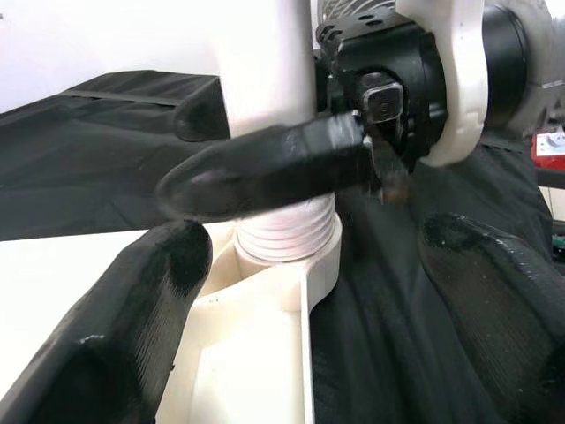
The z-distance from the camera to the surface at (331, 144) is 9.9 cm.
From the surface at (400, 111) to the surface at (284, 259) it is 8.9 cm.
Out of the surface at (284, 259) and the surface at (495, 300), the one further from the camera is the surface at (284, 259).
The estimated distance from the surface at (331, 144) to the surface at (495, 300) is 5.5 cm.
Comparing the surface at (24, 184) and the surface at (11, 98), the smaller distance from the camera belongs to the surface at (24, 184).
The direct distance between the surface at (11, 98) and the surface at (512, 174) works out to 62.2 cm.
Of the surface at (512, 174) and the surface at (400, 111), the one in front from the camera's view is the surface at (400, 111).
